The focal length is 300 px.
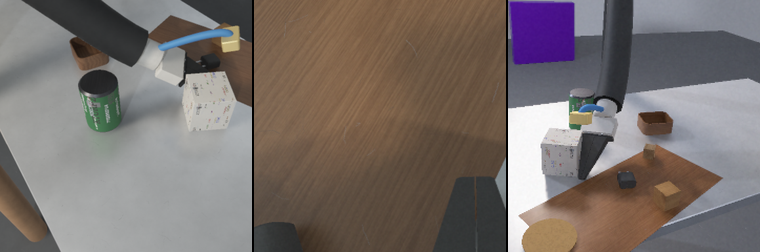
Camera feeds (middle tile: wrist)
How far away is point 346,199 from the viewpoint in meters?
0.154

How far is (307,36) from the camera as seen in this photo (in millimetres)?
201

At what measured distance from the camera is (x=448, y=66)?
0.517ft

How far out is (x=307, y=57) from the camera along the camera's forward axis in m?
0.195

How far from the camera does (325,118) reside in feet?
0.574
